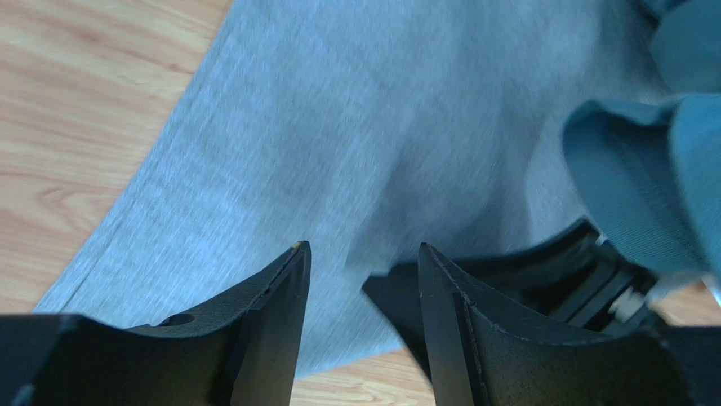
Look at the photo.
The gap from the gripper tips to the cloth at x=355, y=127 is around 9.7 centimetres.
